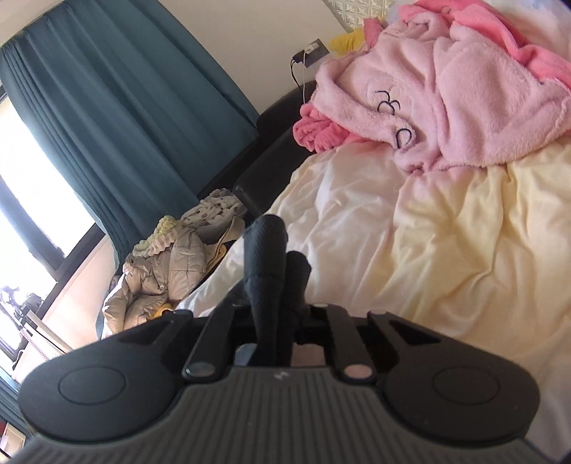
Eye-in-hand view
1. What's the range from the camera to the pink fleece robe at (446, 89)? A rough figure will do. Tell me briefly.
The camera is 23 cm from the pink fleece robe at (446, 89).
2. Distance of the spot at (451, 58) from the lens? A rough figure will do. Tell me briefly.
Looks like 21 cm.
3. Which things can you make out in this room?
curtain, window, beige jacket, pale sheet, pink fleecy fabric, black gripper
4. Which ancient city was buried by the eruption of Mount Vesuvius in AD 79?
Pompeii was buried by that eruption.
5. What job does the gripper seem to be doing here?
Possibly handling clothes or bedding
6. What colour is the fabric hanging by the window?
It is a dark greyish blue.
